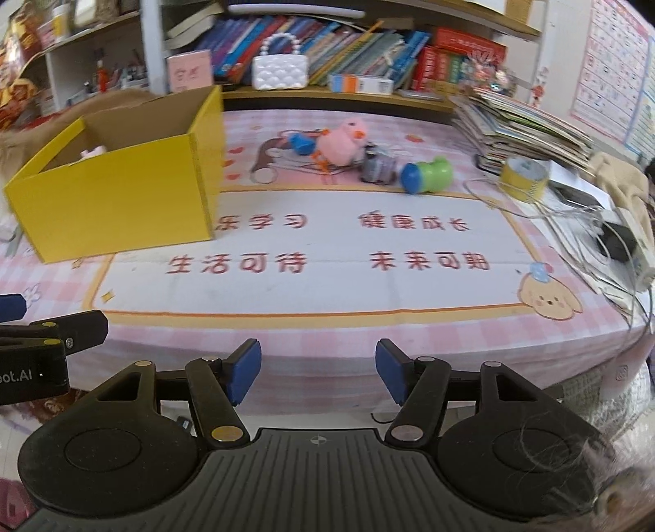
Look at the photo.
Operator: Which is at less depth: the pink duck toy at [341, 141] or the spot at pixel [149, 50]? Tell me briefly.
Robot: That would be the pink duck toy at [341, 141].
Operator: How far does the camera sit from the spot at pixel [116, 217]? A rough figure will do. Tell me briefly.
Robot: Roughly 10 inches.
Operator: Quick one: depth of the table at [327, 327]? A rough figure will do. Tell me briefly.
Robot: That's 10 inches.
Operator: How much distance separates the camera from the spot at pixel [91, 134]? A rough figure will do. Tell me briefly.
Robot: 14 inches from the camera.
